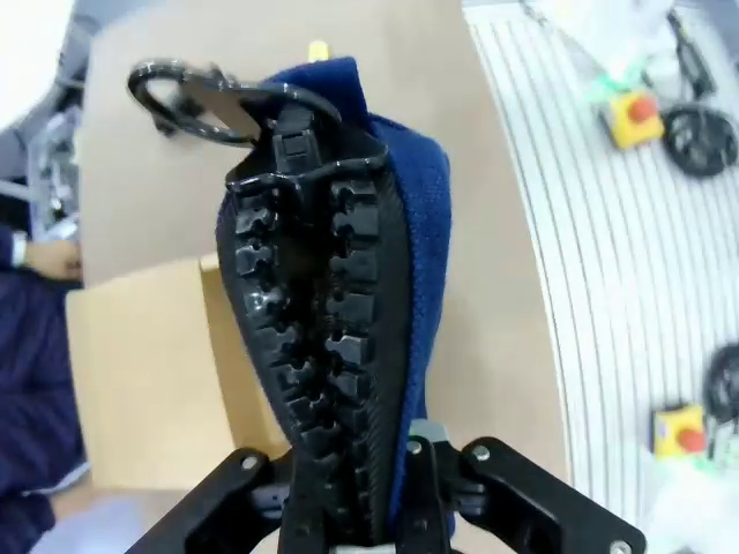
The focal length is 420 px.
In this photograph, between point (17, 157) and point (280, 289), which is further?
point (17, 157)

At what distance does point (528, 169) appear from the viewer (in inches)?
22.99

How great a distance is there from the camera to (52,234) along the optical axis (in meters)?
1.410

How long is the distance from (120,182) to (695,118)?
92.2 cm

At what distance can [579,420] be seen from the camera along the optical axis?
0.560m

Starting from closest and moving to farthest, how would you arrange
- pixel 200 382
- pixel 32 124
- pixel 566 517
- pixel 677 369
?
pixel 566 517, pixel 200 382, pixel 677 369, pixel 32 124

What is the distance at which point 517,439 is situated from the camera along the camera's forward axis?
44.1cm

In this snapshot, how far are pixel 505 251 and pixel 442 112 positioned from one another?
0.180m

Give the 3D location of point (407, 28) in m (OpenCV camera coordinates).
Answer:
(0.049, -0.334, 0.477)

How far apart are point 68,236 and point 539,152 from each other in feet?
5.619

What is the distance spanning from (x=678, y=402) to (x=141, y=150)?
91.6 cm

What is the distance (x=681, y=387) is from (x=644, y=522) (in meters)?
0.248

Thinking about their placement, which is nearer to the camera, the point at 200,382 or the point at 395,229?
the point at 395,229

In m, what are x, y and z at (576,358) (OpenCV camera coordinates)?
(0.308, 0.112, 0.565)

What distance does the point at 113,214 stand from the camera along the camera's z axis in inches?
20.13

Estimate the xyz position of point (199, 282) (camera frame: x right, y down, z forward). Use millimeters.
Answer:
(-172, -1, 398)

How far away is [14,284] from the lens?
479mm

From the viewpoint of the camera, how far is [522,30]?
58.9cm

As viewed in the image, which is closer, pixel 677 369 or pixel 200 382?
pixel 200 382

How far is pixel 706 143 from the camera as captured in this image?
515mm

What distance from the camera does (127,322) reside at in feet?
1.331

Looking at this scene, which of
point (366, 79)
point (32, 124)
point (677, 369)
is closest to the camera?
point (366, 79)

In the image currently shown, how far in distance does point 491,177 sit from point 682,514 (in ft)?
2.202
